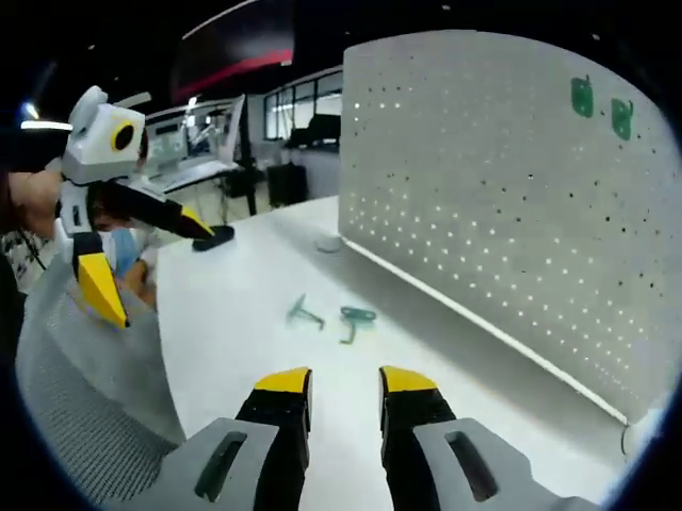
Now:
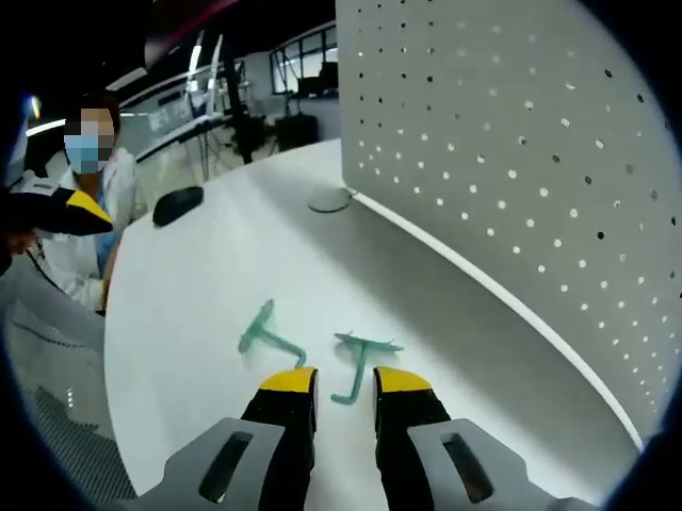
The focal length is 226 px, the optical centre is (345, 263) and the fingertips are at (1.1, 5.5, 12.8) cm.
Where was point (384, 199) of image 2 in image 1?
[367, 246]
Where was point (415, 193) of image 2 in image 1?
[394, 245]
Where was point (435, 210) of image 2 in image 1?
[409, 257]
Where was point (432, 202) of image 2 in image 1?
[406, 252]
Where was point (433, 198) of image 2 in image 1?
[406, 249]
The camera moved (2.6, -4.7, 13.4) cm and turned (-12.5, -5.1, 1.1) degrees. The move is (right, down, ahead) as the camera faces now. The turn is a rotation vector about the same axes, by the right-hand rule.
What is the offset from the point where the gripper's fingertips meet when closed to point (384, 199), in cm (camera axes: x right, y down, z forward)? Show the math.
Match in image 1: (367, 246)
Lens distortion: small
Corrected for the turn = (367, 246) rotated by (12.5, 5.1, -1.1) degrees = (388, 194)
Shift in y = 194 - 199 = -5 px, too small to triangulate
Estimated depth ≈ 23.6 cm
Right of the camera ≈ 4.2 cm
Down from the camera ≈ -7.0 cm
From the fingertips = (right, down, depth) - fingertips = (4.2, -7.0, 23.6) - (1.1, 5.5, 12.8) = (3.1, -12.5, 10.8) cm
Would closing now pinch that exact spot? no
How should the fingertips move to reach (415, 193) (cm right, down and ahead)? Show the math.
Match in image 1: (394, 245)
Lens distortion: small
Corrected for the turn = (394, 245) rotated by (12.5, 5.1, -1.1) degrees = (417, 191)
Shift in x = 417 - 415 = 2 px, too small to triangulate
Estimated depth ≈ 19.7 cm
Right of the camera ≈ 6.5 cm
Down from the camera ≈ -6.6 cm
From the fingertips = (right, down, depth) - fingertips = (6.5, -6.6, 19.7) - (1.1, 5.5, 12.8) = (5.4, -12.1, 6.9) cm
Would closing now pinch that exact spot? no
